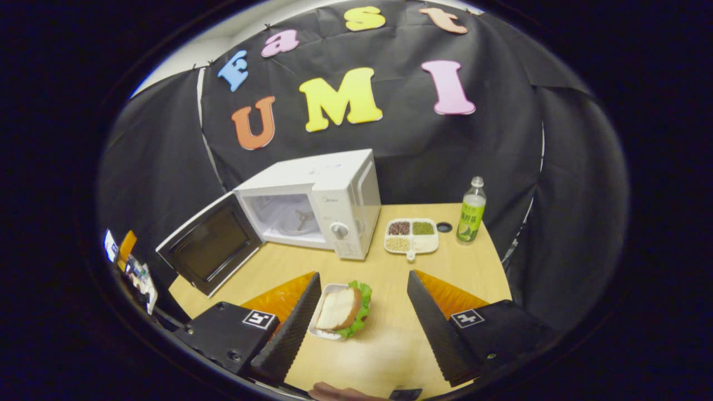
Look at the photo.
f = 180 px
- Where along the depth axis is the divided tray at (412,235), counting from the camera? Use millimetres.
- 523 mm
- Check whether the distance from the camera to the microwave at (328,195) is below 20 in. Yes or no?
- Yes
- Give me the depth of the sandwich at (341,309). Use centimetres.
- 23.3 cm
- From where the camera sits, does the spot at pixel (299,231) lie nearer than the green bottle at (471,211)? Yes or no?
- No
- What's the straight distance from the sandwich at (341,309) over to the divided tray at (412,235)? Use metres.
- 0.357 m
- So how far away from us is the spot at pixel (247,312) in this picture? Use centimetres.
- 6.1 cm
